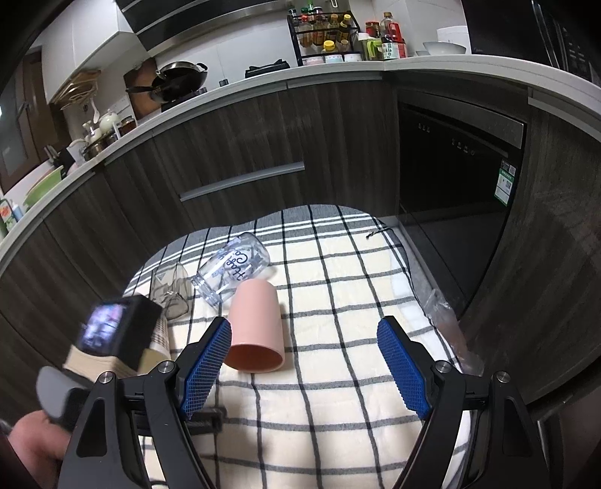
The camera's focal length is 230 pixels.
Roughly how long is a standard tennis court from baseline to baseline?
About 24 metres (78 feet)
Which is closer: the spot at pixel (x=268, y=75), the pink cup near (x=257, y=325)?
Of the spot at pixel (x=268, y=75) and the pink cup near (x=257, y=325), the camera is closer to the pink cup near (x=257, y=325).
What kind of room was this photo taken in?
A kitchen
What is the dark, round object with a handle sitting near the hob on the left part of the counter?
It is a dark frying pan or wok.
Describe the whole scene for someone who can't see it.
A gripper with blue-padded fingers reaches over a table covered in a checked cloth, where a pink cup and clear containers are lying. Behind it, dark wood-grain cabinets curve around under a pale counter that holds bottles and cookware. A hand is partly visible at the lower left, next to a device with a small lit screen.
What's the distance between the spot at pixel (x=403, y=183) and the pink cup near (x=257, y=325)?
The spot at pixel (x=403, y=183) and the pink cup near (x=257, y=325) are 89.1cm apart.
